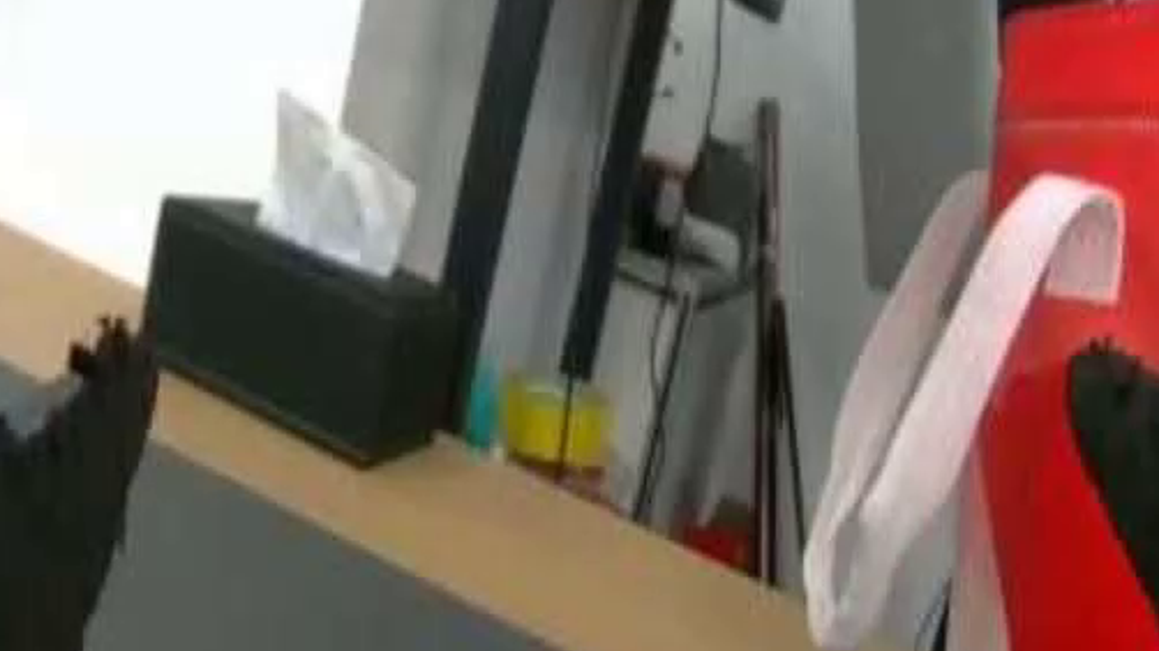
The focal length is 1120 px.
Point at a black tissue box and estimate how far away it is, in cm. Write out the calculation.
Position in the image: (322, 347)
Endpoints: (152, 268), (446, 396)
Span in pixels = √((446 − 152)² + (396 − 268)²) = 321 px
True span ≈ 23.4 cm
Distance from the camera = focal length × true span ÷ span in pixels = 1120 × 23.4 ÷ 321 = 81.6 cm
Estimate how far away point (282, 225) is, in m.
0.848
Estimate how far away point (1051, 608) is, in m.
0.298
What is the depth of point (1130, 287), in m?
0.278
